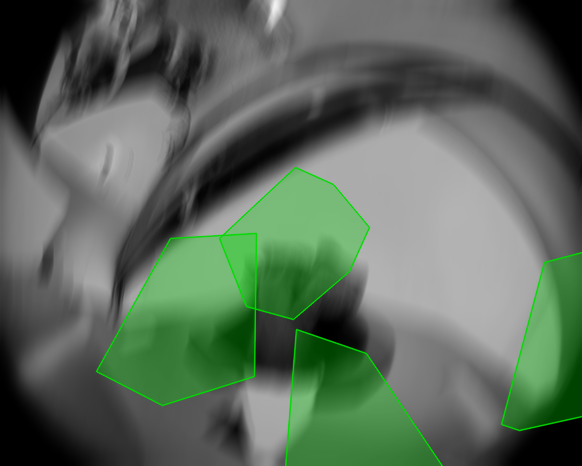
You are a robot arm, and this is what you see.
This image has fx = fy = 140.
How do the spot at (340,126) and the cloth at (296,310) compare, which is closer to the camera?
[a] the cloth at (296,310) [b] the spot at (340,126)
a
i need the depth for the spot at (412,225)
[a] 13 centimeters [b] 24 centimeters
a
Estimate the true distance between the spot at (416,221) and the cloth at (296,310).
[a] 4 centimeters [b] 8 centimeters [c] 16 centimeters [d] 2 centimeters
c
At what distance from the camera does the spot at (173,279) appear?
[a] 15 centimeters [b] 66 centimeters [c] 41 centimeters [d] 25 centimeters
d
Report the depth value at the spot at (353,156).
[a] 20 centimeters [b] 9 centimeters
a
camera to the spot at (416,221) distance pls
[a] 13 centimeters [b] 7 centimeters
a
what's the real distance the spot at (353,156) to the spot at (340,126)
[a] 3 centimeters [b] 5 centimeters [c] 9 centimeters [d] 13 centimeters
c
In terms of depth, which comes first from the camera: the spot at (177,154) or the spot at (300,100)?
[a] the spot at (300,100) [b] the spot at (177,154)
a
